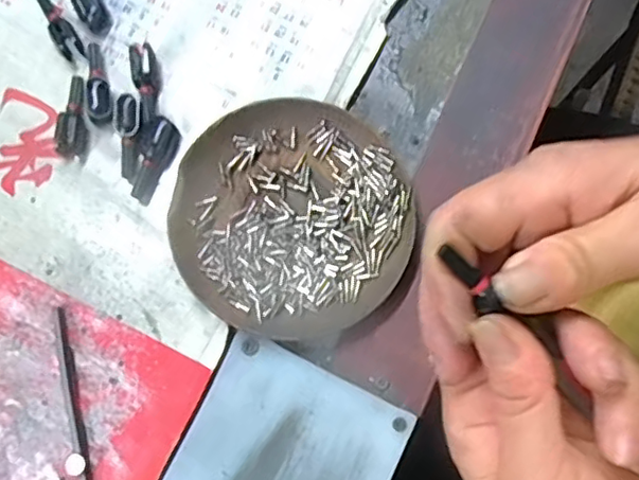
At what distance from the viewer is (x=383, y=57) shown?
0.339 m

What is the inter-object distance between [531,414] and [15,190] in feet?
0.891

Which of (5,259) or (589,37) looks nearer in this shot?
(5,259)

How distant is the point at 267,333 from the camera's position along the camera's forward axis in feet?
0.992

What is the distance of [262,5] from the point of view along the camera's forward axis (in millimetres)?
345

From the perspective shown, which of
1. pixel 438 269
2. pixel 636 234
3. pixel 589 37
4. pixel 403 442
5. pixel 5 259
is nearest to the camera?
pixel 636 234

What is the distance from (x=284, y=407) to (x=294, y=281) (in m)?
0.059

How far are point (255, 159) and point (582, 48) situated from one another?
886 millimetres

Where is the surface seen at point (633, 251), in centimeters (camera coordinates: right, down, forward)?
(9.8, 0.4, 19.8)

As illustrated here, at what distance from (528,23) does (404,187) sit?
0.117m

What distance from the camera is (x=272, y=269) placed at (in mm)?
310

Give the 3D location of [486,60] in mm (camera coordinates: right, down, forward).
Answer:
(88, -95, 336)

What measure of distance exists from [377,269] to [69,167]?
0.168m

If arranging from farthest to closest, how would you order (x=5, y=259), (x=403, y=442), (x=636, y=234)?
(x=5, y=259) > (x=403, y=442) > (x=636, y=234)

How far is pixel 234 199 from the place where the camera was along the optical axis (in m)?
0.318

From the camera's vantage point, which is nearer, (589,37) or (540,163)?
(540,163)

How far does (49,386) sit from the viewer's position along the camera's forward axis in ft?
1.026

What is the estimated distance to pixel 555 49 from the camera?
332 mm

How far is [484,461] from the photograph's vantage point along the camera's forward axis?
8.95 inches

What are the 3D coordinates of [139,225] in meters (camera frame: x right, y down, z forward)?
(-0.092, -0.008, 0.325)

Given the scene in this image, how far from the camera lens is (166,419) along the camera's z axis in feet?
1.002

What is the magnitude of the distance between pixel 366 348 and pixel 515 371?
0.118 meters

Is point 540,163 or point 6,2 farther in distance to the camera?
point 6,2
